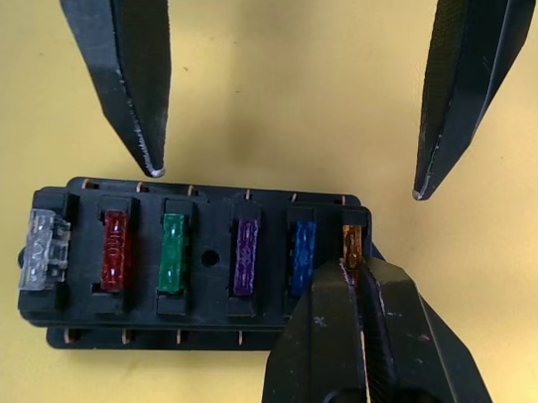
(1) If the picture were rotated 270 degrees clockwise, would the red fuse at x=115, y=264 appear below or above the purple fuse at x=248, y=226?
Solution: Below.
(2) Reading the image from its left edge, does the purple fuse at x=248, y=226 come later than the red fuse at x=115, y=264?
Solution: Yes.
